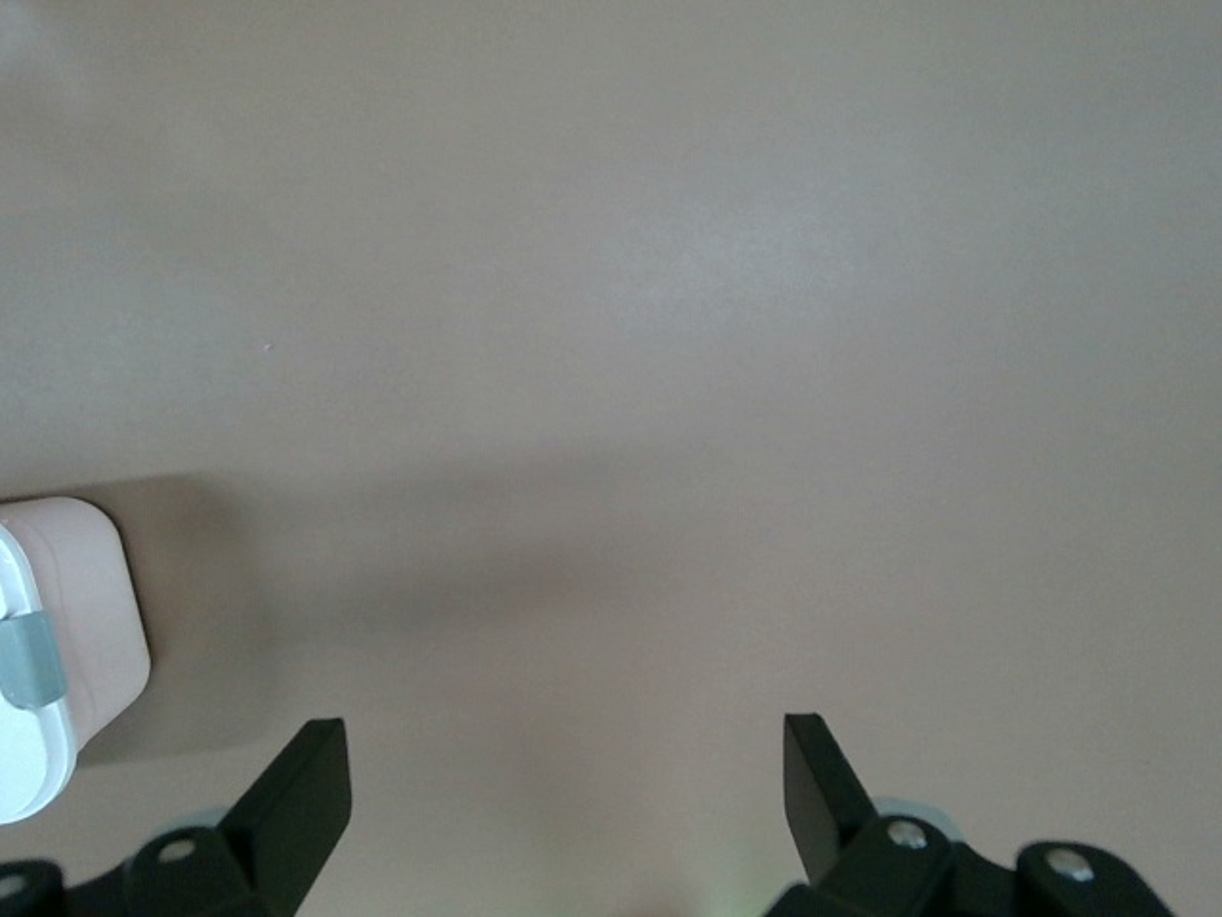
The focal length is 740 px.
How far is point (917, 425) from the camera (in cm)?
61.9
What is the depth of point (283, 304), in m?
0.616
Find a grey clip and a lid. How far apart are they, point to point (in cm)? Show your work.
Grey clip: at (31, 667), depth ≈ 50.6 cm
Lid: at (35, 725), depth ≈ 51.3 cm
Offset in the image plane ≈ 4.2 cm
Depth offset = 51.3 − 50.6 = 0.7 cm
Straight-line distance = √(offset in the image plane² + depth offset²) = √(4.2² + 0.7²) = 4.3 cm
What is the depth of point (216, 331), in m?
0.621
